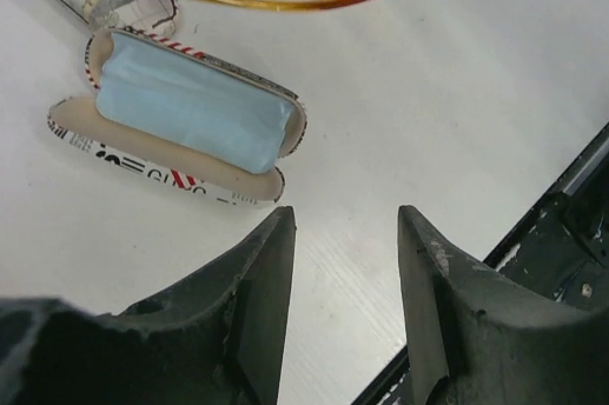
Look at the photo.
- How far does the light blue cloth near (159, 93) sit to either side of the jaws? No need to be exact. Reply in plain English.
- Lining my fingers up with the light blue cloth takes a sideways move of 13 cm to the left.
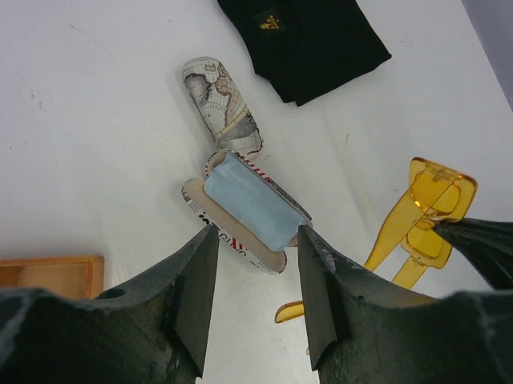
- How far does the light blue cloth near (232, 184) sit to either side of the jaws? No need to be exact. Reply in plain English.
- Lining my fingers up with the light blue cloth takes a sideways move of 3 cm to the left.
